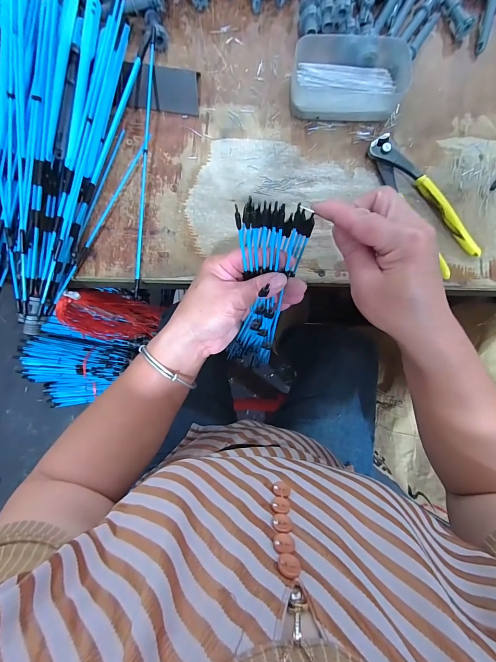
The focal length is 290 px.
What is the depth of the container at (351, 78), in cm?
31.7
